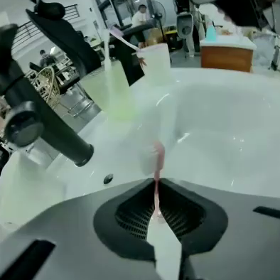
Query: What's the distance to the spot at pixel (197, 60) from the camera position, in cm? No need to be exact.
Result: 151 cm.
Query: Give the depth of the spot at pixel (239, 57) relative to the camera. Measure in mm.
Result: 411 mm.
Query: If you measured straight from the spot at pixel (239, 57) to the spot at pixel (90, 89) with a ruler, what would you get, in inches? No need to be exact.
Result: 36 in.
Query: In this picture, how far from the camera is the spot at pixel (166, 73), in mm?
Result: 225 mm.
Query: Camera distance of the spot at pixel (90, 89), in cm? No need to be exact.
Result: 16 cm.
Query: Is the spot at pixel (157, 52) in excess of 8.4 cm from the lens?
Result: Yes.
